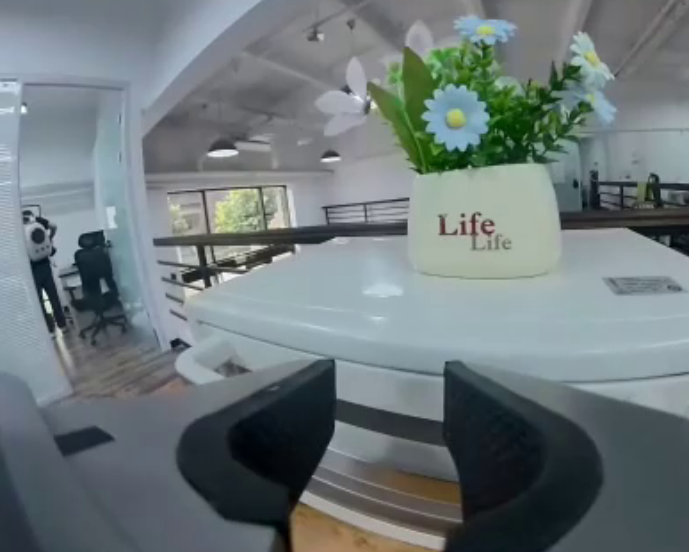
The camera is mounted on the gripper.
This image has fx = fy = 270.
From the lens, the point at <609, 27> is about 65 in away.
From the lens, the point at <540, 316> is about 5 in away.
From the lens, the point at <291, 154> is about 217 in away.
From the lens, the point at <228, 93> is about 163 in away.
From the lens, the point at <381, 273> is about 9 in away.
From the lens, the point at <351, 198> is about 227 in away.
